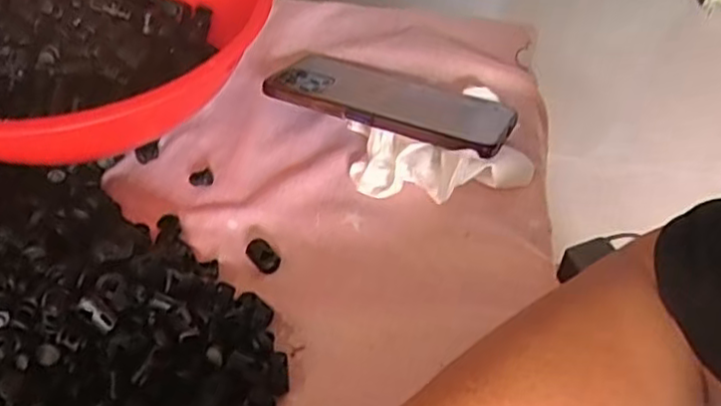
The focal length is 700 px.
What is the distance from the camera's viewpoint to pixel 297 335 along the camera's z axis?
0.368 meters

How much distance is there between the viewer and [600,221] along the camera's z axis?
4.566ft

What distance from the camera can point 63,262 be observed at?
350 millimetres

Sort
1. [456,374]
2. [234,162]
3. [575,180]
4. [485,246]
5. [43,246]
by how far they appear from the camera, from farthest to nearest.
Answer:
[575,180] > [234,162] > [485,246] > [43,246] > [456,374]

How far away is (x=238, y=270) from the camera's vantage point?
399 mm

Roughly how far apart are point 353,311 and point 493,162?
5.21 inches

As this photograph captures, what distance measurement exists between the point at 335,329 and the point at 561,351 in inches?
4.79

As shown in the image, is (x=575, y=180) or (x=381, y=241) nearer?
(x=381, y=241)

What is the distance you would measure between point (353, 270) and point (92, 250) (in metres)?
0.139

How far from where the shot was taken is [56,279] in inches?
13.57

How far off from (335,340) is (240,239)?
90mm

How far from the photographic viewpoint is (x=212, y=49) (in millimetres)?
483

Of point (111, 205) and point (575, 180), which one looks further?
point (575, 180)

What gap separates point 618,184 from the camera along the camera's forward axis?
4.586 ft

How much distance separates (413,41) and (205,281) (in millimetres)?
273

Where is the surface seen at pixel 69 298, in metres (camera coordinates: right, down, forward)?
(-0.139, 0.046, 0.336)

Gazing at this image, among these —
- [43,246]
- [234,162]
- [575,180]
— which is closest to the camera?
[43,246]

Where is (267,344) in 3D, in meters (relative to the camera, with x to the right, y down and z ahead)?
(-0.047, 0.071, 0.354)

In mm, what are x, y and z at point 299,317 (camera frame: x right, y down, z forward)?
(-33, 61, 374)

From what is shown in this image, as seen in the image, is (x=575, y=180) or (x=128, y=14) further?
(x=575, y=180)

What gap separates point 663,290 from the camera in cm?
30.8

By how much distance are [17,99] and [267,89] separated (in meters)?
0.153

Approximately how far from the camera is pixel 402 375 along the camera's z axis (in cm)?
35.9
